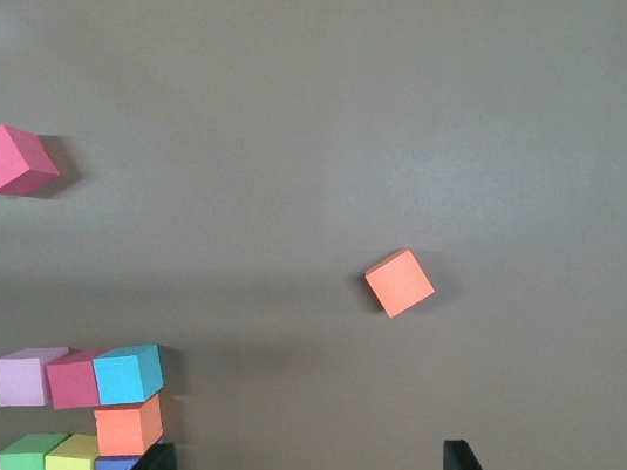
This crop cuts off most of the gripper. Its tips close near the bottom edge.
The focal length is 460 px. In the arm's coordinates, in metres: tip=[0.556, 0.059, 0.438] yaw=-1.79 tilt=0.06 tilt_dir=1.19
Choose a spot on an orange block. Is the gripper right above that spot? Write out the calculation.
Orange block: pixel (400, 284)
Going straight down, the gripper lands at: (351, 292)
Gap right in the image ≈ 0.061 m
Gap up in the image ≈ 0.018 m
Image right, in the arm's axes = (cos(yaw), sin(yaw)) = (cos(-1.79), sin(-1.79)) = (-0.217, -0.976)
Image up, in the arm's axes = (-sin(yaw), cos(yaw)) = (0.976, -0.217)
Move = gap right · image right + gap up · image up = 0.061 · (-0.217, -0.976) + 0.018 · (0.976, -0.217) = (0.004, -0.063) m
Goal = tip + move = (0.556, 0.059) + (0.004, -0.063) = (0.560, -0.004) m
Length of the move = √(0.004² + (-0.063)²) = 0.063 m
Lined up (within 0.02 m)? 0.063 ≥ 0.02, so no
